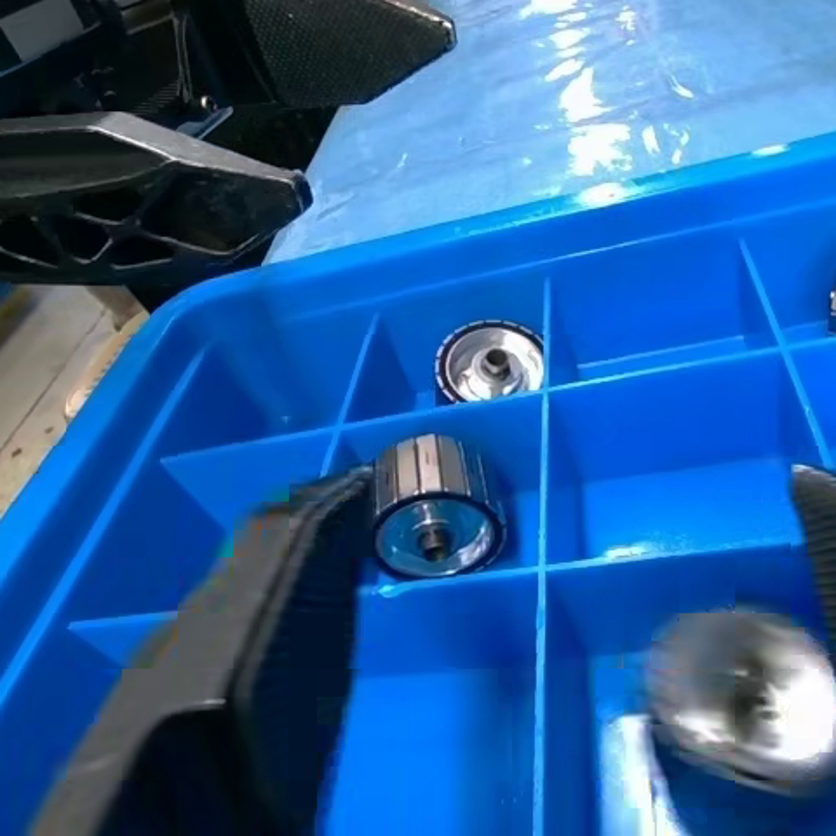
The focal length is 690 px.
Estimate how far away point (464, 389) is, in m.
0.178
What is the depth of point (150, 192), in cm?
9.7
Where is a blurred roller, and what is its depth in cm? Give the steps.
Position in the image: (746, 707)
Edge pixels: (729, 778), (783, 617)
Span in the image = √((783 - 729)² + (778 - 617)²) = 170 px
True span ≈ 2.7 cm
Depth = focal length · true span / span in the image = 690 · 2.7 / 170 = 11.0 cm
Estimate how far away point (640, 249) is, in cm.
17.4
